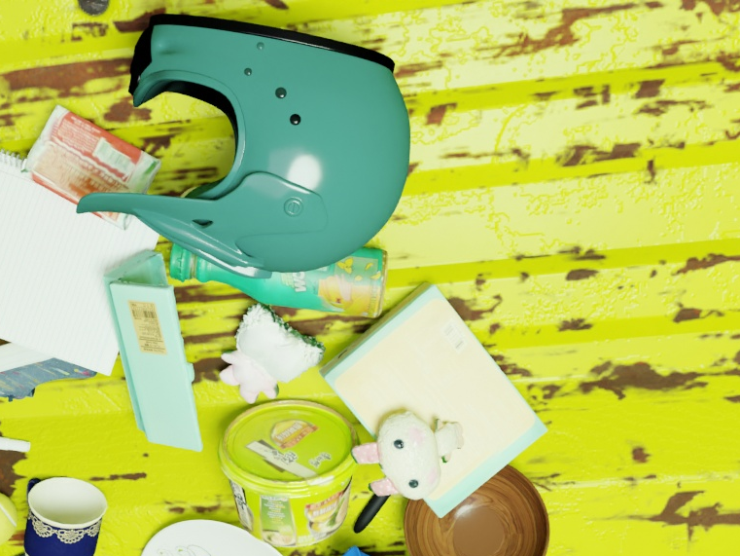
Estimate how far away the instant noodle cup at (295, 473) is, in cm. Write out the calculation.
Edges: (287, 400), (287, 547)
Actual size ≈ 15.2 cm
Size in the image = 547 − 400 = 147 px
Focal length ≈ 890 px
Distance from the camera = focal length × actual size / size in the image = 890 × 15.2 / 147 = 92.0 cm
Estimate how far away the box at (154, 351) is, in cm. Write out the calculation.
Edges: (130, 257), (178, 448)
Actual size ≈ 19.3 cm
Size in the image = √((178 − 130)² + (448 − 257)²) = 197 px
Distance from the camera = focal length × actual size / size in the image = 890 × 19.3 / 197 = 87.2 cm
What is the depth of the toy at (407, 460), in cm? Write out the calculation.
Edges: (352, 448), (460, 448)
Actual size ≈ 10.3 cm
Size in the image = 460 − 352 = 108 px
Distance from the camera = focal length × actual size / size in the image = 890 × 10.3 / 108 = 84.9 cm
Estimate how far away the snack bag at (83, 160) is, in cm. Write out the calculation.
Edges: (41, 131), (148, 189)
Actual size ≈ 11.7 cm
Size in the image = √((148 − 41)² + (189 − 131)²) = 122 px
Distance from the camera = focal length × actual size / size in the image = 890 × 11.7 / 122 = 85.4 cm
